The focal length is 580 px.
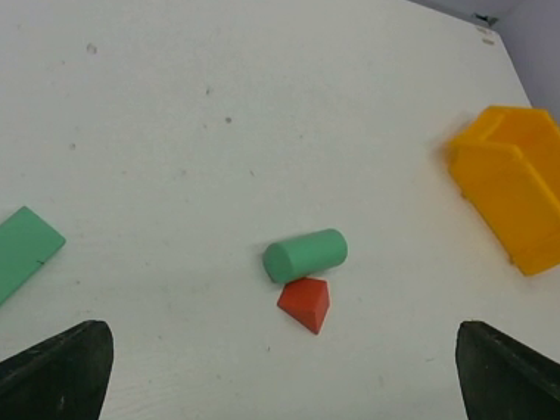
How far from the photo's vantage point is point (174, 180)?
0.408 metres

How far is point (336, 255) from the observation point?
426 millimetres

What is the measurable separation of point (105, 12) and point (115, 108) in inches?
3.38

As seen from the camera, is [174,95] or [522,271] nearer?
[174,95]

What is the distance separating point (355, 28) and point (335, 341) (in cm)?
37.1

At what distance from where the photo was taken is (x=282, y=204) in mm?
457

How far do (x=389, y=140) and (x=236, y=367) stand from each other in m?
0.311

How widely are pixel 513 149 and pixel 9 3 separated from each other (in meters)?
0.445

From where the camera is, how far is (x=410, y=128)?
61.8cm

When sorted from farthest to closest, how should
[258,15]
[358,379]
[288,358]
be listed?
1. [258,15]
2. [358,379]
3. [288,358]

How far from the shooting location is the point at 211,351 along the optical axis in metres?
0.361

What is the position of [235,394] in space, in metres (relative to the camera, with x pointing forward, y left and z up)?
(0.358, 0.029, -0.117)

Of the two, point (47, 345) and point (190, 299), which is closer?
point (47, 345)

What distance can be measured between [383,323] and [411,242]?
3.96 inches

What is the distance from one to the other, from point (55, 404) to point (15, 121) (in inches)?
11.12

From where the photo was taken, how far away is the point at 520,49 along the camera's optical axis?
909 mm

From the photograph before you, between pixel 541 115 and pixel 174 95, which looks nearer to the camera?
pixel 174 95

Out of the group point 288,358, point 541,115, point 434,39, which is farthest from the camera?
point 434,39

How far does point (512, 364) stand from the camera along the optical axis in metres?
0.105

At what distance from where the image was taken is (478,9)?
89.7 centimetres

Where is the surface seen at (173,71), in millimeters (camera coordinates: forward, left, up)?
(455, 81, 105)

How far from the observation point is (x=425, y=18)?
75.7 centimetres

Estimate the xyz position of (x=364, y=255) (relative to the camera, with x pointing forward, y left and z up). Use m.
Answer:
(0.487, -0.073, -0.039)
